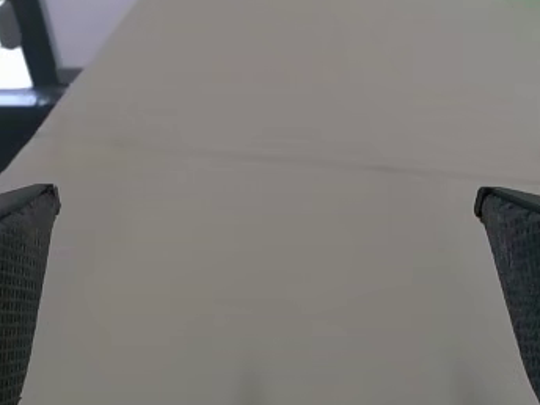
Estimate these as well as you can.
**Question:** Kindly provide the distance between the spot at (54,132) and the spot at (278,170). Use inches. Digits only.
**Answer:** 6.0

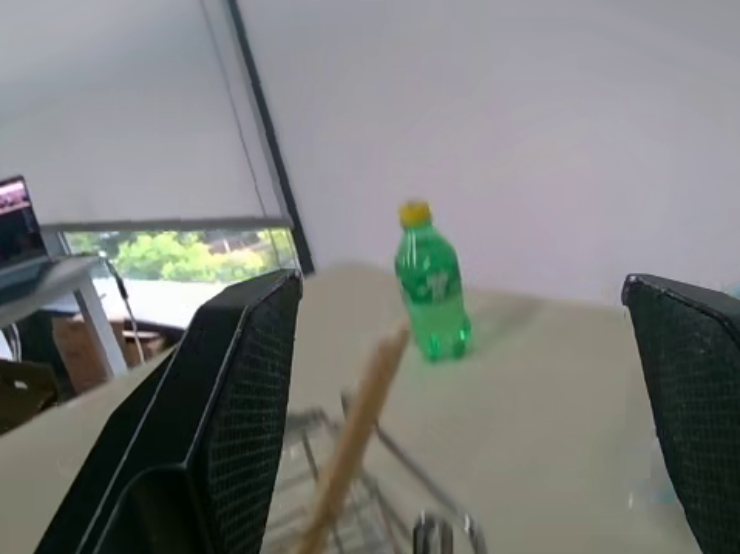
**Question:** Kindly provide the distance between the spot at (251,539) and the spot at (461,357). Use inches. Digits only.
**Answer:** 22.5

